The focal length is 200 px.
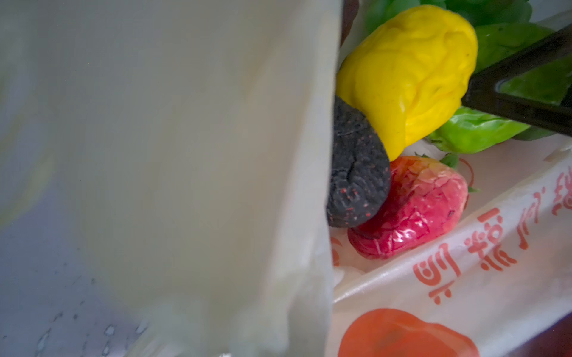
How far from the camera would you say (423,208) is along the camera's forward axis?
0.100 metres

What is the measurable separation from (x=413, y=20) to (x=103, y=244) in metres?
0.184

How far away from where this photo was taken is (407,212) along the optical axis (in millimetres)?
102

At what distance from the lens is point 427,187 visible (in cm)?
10.1

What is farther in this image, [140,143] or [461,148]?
[461,148]

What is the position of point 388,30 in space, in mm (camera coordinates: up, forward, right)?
(72, 99, 53)

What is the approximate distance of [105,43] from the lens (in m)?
0.107

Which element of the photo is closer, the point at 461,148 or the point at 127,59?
the point at 127,59

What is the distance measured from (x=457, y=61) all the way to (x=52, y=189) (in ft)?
0.661

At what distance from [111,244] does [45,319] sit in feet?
0.132

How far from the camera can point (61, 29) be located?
10.2 centimetres

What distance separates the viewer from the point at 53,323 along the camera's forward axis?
94mm

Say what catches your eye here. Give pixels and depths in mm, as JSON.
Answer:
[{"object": "green fruit", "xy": [476, 129], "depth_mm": 134}, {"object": "yellow lemon", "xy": [408, 74], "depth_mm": 90}, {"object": "red strawberry", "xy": [414, 213], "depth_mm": 101}]

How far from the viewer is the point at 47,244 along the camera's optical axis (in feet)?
0.313

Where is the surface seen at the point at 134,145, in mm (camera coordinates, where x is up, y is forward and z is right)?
(21, 108, -79)

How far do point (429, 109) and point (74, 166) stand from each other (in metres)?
0.178

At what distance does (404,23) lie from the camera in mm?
95
